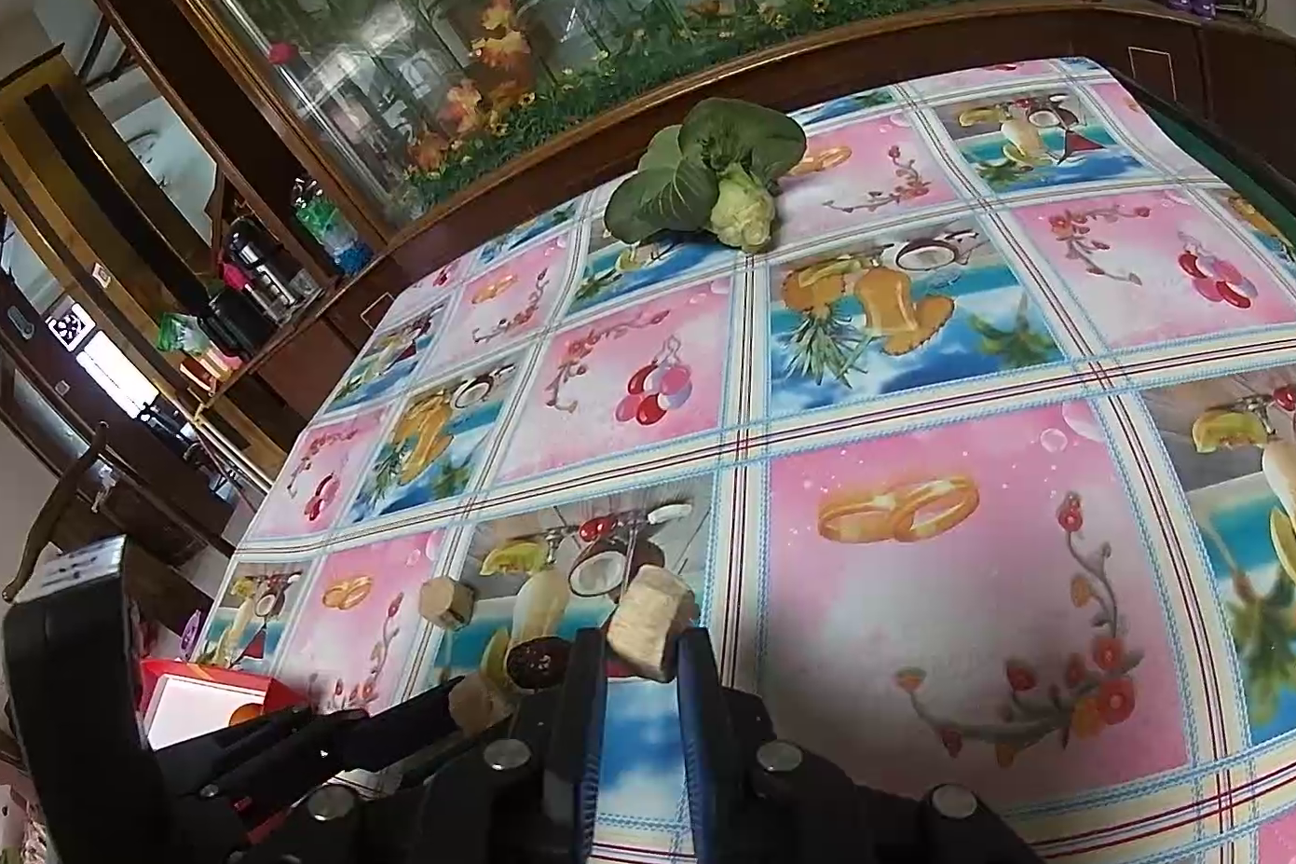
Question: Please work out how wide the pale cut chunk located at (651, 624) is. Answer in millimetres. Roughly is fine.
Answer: 14 millimeters

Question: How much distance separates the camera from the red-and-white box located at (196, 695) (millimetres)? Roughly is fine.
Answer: 306 millimeters

